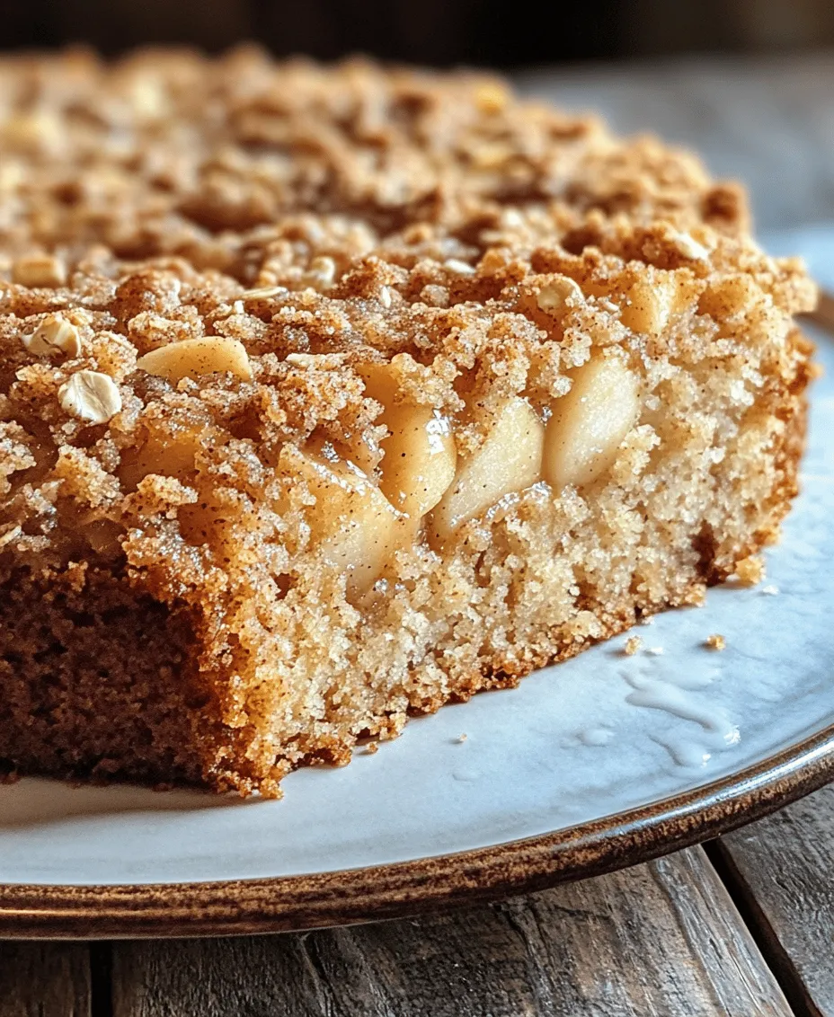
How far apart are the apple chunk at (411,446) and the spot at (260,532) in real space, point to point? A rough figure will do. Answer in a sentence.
It's about 3 cm.
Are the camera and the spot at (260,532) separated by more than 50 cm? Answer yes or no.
No.
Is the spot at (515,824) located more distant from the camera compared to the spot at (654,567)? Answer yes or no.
No.
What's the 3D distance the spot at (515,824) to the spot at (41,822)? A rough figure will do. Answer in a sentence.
It comes to 7 cm.
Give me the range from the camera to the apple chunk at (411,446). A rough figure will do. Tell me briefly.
Roughly 28 cm from the viewpoint.
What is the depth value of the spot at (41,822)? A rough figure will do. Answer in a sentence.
It's roughly 26 cm from the lens.
